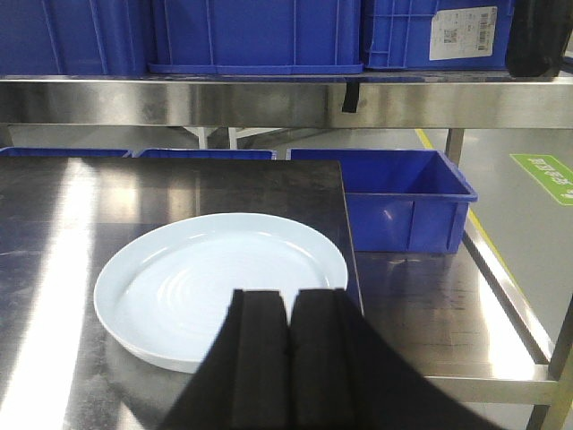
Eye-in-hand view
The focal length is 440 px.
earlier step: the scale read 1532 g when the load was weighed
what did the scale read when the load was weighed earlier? the scale read 1532 g.
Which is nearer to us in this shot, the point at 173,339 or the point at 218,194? The point at 173,339.
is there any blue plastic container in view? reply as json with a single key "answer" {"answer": "yes"}
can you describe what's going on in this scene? a shallow white oval dish sits on a shiny metal surface, with dark gripper fingers poking in from the bottom of the view. behind it there are blue plastic containers, some of them up on a metal shelf. the floor on the right is grey with a yellow line and a bright green marking.
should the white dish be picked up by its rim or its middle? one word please rim
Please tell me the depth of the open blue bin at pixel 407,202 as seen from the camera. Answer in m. 1.032 m.
